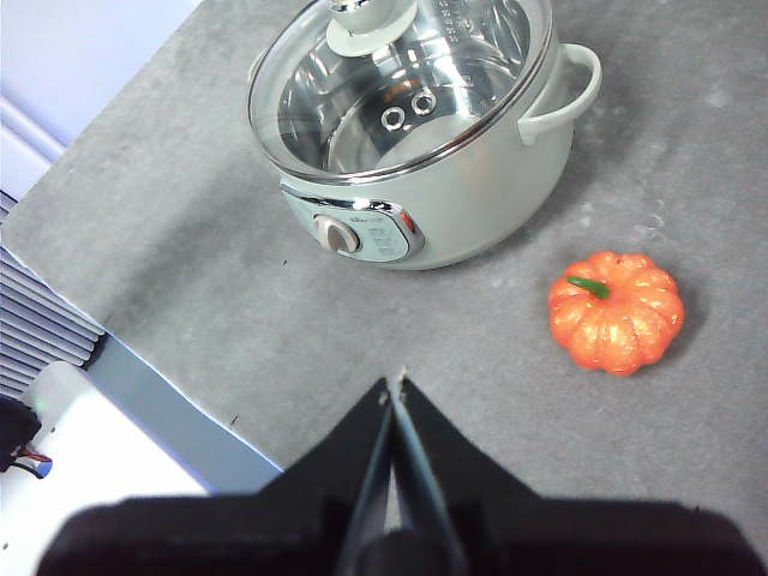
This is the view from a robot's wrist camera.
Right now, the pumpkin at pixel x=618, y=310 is 251 millimetres from the gripper tips.
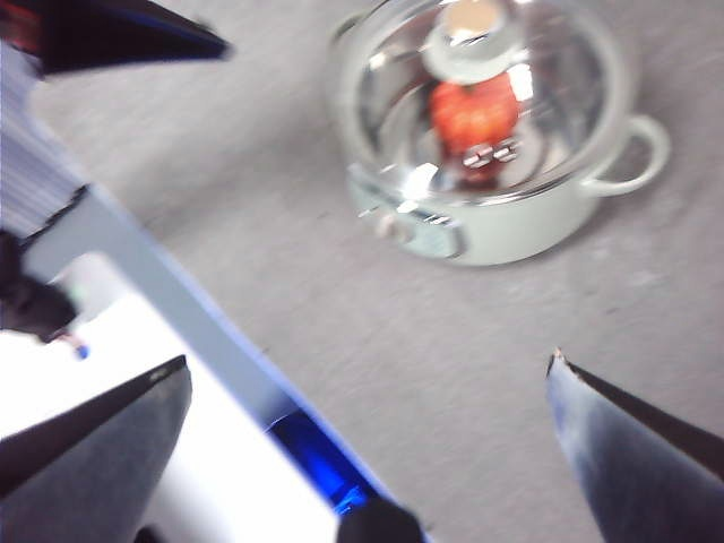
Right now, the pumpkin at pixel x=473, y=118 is 355 millimetres from the gripper tips.
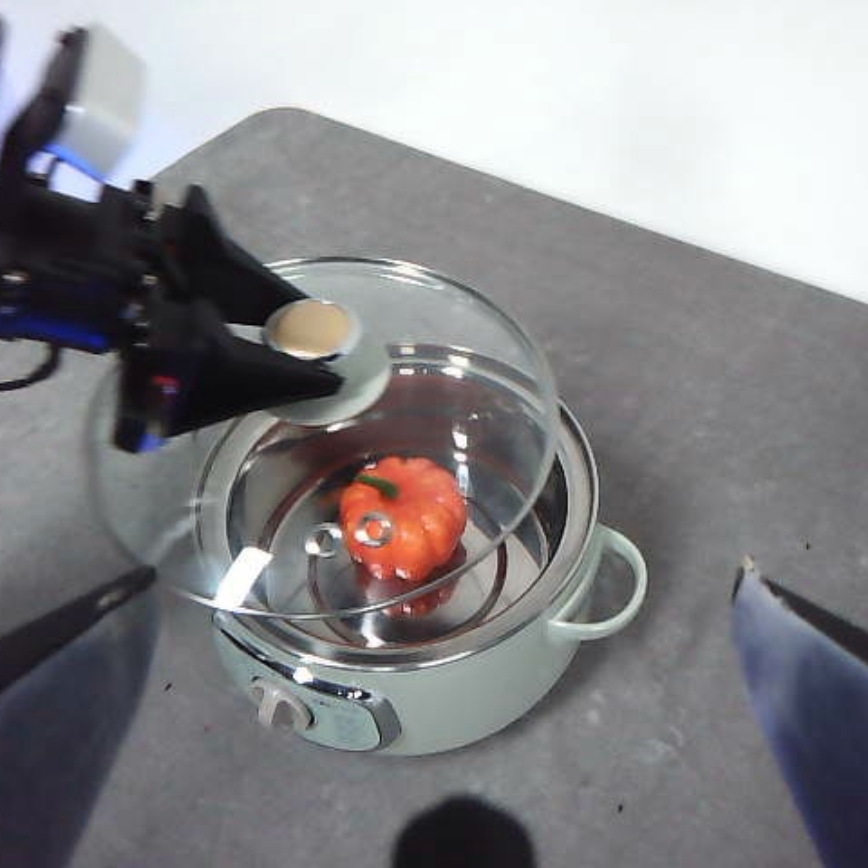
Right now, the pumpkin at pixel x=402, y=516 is 363 millimetres from the gripper tips.
